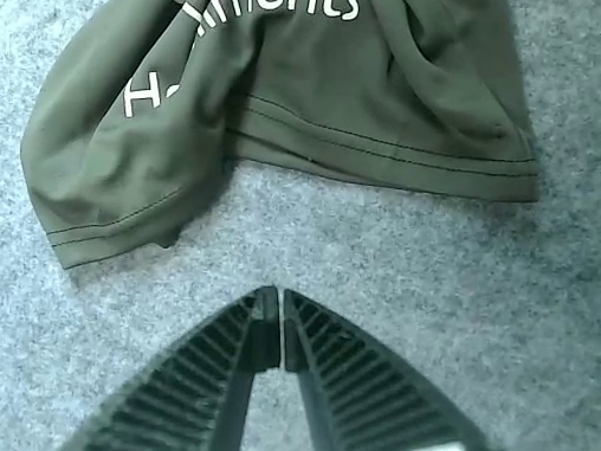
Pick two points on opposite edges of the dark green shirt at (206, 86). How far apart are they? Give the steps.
True size ≈ 22.3 cm
Opposite edges: (32, 113), (515, 41)
Size in the image = √((515 − 32)² + (113 − 41)²) = 488 px
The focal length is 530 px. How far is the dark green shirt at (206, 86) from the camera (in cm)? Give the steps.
Depth = focal length × true size / size in the image = 530 × 22.3 / 488 = 24.2 cm
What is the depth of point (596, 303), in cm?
23.4
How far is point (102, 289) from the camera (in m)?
0.266
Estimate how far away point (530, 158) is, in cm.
22.3
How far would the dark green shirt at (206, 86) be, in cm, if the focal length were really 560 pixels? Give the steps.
Depth = focal length × true size / size in the image = 560 × 22.3 / 488 = 25.6 cm
